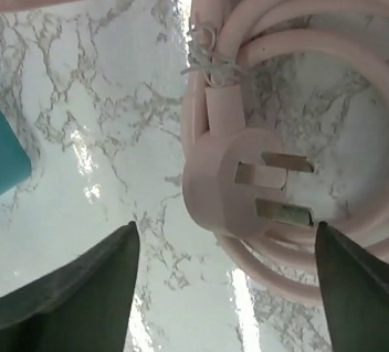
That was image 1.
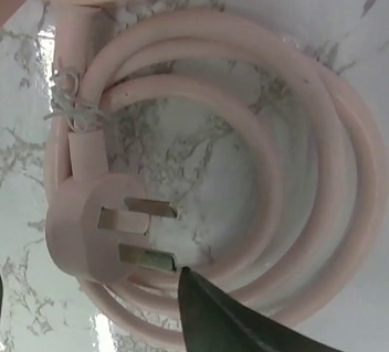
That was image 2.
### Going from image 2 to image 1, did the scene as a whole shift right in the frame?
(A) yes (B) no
(A) yes

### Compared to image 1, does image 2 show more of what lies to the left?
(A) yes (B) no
(B) no

